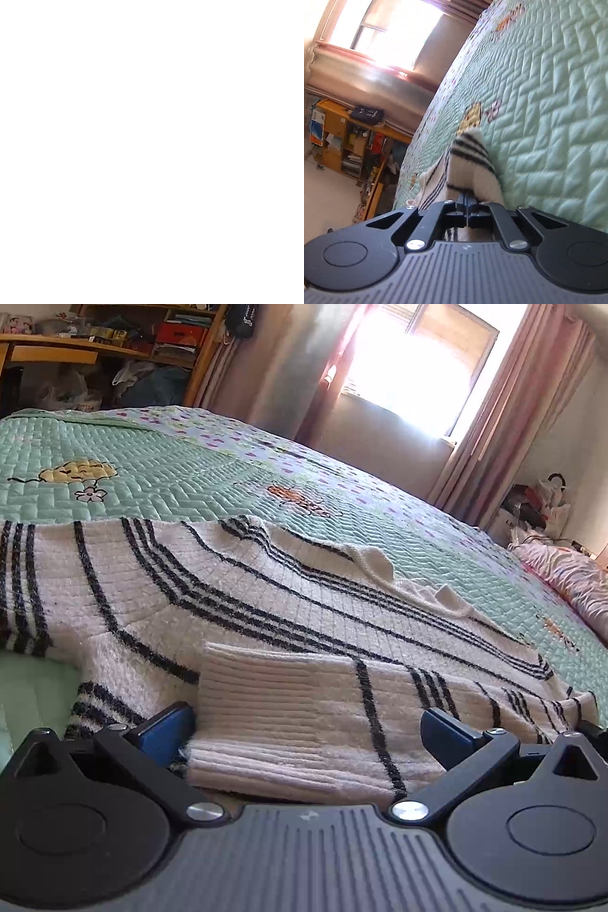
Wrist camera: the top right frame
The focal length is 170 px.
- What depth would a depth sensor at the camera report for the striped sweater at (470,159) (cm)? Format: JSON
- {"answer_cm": 15.3}
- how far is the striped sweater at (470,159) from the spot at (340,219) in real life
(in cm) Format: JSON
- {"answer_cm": 231.6}
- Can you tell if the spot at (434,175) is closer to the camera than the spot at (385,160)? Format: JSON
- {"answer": true}
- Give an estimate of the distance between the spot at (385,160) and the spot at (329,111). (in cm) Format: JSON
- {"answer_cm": 102.9}
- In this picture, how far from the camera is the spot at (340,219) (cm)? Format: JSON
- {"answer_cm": 172.2}
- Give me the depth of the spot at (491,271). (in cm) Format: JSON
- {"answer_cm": 4.2}
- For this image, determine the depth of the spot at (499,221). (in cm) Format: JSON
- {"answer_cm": 7.2}
